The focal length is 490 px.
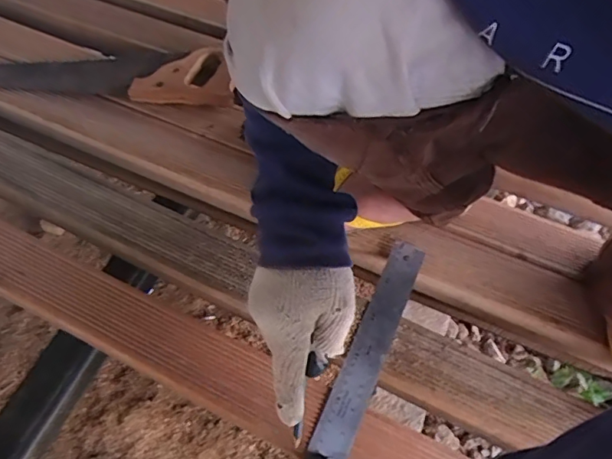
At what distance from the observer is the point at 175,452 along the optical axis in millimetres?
1300

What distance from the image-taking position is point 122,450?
50.55 inches

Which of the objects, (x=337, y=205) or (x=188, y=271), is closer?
(x=337, y=205)

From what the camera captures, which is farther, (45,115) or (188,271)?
(45,115)

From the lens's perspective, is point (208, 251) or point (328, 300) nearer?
point (328, 300)

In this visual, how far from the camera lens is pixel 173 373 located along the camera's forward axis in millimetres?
478

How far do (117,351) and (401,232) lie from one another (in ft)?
1.147

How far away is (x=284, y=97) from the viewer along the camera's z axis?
0.251 metres

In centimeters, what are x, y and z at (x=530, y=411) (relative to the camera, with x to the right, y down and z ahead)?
(21.9, 18.0, 50.0)

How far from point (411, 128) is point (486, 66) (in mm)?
43

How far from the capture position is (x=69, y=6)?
79.6 cm

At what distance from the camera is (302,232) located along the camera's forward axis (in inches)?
16.08

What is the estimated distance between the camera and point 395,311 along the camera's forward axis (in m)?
0.540

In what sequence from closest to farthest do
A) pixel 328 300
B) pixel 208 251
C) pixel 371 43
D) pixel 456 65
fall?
pixel 371 43, pixel 456 65, pixel 328 300, pixel 208 251

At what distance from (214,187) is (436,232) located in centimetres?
27.7

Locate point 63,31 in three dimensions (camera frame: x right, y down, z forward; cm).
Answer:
(-40.1, -32.7, 78.3)

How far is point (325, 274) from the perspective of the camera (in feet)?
1.320

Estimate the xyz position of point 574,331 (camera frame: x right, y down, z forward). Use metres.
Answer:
(0.288, 0.112, 0.558)

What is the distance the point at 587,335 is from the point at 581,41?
0.445m

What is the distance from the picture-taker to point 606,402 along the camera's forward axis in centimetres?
148.5

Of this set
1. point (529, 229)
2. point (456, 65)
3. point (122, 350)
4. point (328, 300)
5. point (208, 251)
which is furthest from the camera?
point (529, 229)

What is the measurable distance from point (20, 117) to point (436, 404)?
65.8 centimetres

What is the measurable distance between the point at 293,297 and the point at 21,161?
448 millimetres
